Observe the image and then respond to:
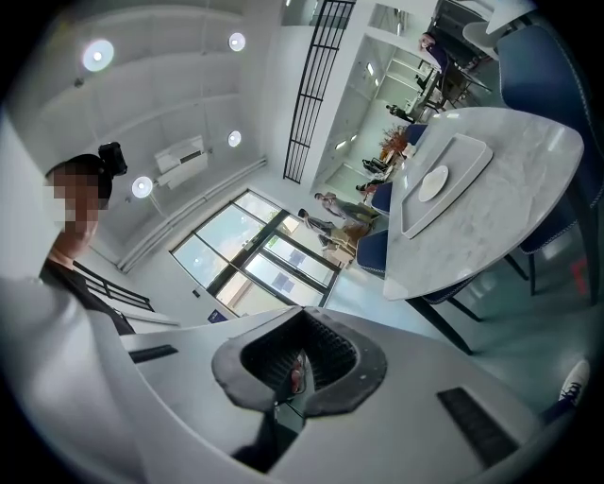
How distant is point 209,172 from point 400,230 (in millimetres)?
5038

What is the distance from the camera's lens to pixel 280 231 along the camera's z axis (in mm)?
4161

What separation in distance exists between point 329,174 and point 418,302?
5.955 m

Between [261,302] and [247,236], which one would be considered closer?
[261,302]

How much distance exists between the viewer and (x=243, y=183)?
14.732 ft

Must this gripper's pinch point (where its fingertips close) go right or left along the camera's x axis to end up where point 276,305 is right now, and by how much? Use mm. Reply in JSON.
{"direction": "left", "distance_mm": 610}

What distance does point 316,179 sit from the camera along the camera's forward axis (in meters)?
4.943

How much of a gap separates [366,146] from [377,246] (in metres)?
6.116

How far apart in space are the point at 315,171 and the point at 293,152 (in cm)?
95.0

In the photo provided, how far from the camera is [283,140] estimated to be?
4048mm

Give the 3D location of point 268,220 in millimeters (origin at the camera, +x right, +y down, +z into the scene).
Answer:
(-1025, -518, 4257)

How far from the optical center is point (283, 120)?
3.532m

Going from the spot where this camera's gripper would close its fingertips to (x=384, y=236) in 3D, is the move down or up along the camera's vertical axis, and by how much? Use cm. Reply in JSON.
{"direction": "up", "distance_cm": 5.8}

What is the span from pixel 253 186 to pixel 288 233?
2047 mm

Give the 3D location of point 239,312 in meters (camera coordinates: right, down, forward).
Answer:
(-1.434, 1.698, 2.889)

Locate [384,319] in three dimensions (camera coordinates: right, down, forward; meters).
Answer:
(1.395, 1.393, 2.036)

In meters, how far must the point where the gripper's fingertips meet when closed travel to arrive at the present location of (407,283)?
0.367

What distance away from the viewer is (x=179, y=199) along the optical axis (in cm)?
326.2

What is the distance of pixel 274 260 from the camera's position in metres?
3.679

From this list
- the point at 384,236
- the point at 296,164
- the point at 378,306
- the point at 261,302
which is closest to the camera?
the point at 384,236

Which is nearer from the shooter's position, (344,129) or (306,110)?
(306,110)

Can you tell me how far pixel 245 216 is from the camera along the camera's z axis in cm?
417.0

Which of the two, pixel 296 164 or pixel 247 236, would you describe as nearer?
pixel 247 236

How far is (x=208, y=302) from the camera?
8.651ft

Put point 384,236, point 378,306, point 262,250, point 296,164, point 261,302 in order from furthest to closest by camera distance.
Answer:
point 296,164 → point 262,250 → point 261,302 → point 378,306 → point 384,236

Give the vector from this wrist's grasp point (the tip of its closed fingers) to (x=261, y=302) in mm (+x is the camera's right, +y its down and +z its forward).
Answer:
(-941, 1455, 3022)

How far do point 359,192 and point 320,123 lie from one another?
309.7 centimetres
